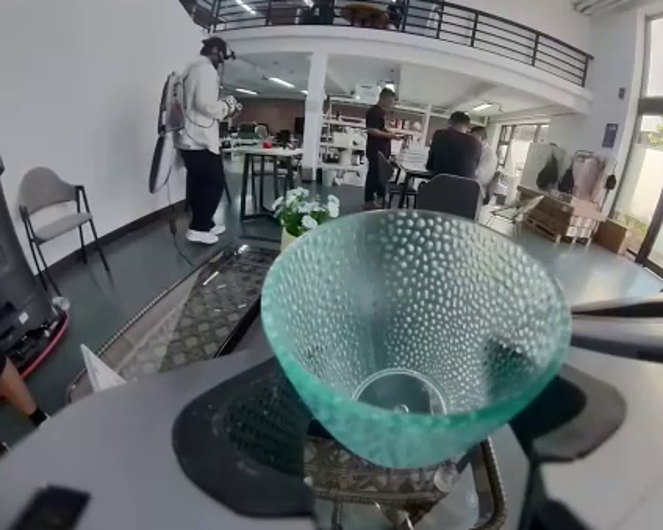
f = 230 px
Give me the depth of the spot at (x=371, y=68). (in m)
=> roughly 3.47 m
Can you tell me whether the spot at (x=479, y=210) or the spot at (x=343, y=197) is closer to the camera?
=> the spot at (x=479, y=210)
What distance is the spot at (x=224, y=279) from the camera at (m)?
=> roughly 0.57 m
